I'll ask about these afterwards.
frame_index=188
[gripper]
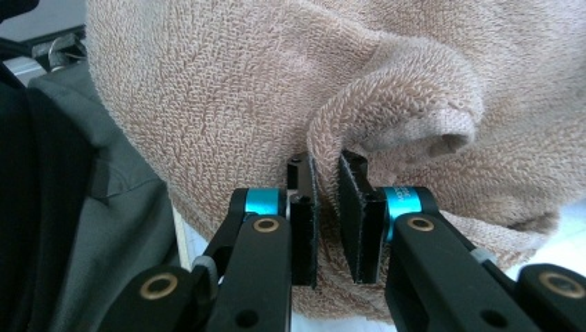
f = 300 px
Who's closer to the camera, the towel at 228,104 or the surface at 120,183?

the towel at 228,104

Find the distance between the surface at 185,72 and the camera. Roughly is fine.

117mm

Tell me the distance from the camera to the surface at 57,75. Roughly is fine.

333mm

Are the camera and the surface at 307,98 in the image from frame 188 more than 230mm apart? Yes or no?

no

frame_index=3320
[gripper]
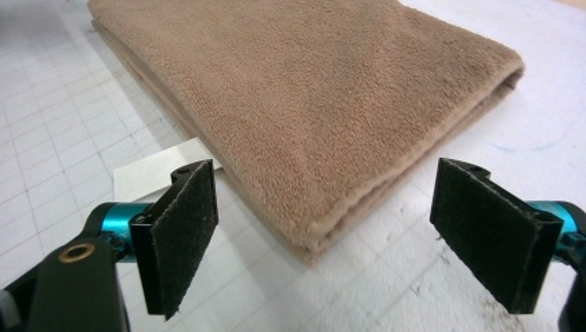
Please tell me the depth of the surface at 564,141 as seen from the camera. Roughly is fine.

190mm

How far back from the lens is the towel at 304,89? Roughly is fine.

213mm

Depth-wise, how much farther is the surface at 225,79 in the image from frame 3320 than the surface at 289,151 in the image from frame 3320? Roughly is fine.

44mm

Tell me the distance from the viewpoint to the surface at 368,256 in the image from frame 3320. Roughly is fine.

156mm

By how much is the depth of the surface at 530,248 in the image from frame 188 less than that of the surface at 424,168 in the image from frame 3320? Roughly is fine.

81mm

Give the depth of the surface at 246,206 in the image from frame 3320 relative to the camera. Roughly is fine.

176mm

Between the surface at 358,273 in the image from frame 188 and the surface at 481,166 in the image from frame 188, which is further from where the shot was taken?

the surface at 481,166 in the image from frame 188

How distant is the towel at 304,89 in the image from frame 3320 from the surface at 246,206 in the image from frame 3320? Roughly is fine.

94mm

